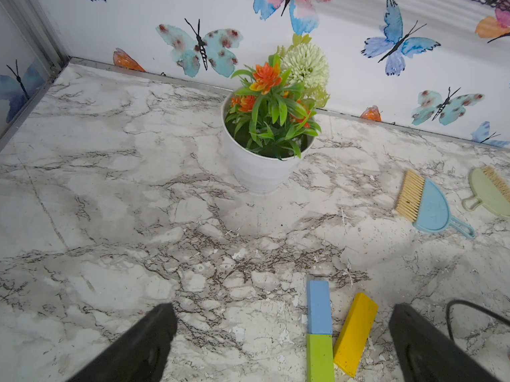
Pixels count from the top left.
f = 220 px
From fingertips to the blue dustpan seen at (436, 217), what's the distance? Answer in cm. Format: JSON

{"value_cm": 44.4}

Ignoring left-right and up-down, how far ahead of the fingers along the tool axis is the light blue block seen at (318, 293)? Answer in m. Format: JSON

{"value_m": 0.148}

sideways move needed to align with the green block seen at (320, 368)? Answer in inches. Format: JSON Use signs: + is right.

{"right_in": 1.9}

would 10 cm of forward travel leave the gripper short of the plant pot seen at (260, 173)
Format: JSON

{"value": true}

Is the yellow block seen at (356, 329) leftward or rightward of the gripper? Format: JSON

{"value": "right"}

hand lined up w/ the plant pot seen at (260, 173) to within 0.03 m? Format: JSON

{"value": false}

